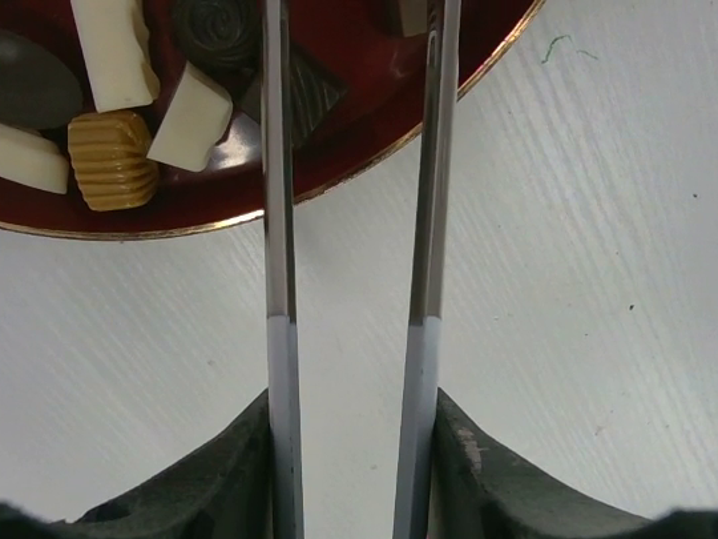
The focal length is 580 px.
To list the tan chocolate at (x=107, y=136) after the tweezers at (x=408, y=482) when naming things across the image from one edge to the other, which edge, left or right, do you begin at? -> right
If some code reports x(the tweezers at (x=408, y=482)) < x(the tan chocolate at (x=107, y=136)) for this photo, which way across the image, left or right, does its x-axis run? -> left
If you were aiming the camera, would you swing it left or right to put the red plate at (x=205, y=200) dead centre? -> left
